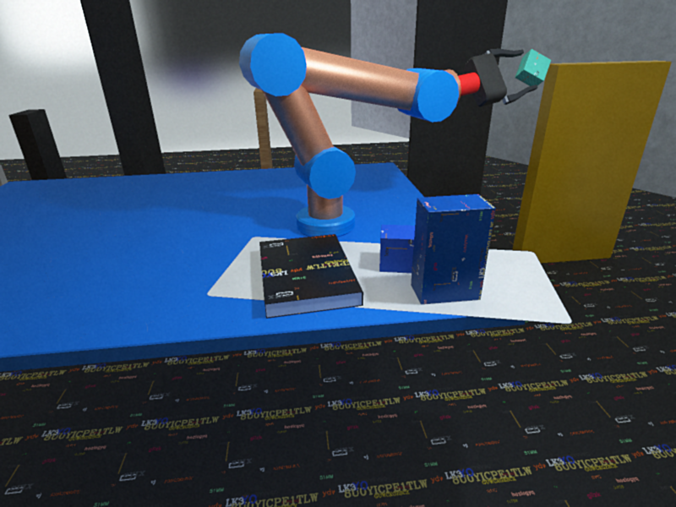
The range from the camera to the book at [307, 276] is 0.742 m.
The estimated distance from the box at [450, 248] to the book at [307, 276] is 0.250 m.
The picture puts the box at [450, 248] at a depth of 0.662 m.
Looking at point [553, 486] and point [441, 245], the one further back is point [553, 486].
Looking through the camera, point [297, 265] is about 0.778 m away.
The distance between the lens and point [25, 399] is 1.553 m.
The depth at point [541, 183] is 2.169 m.
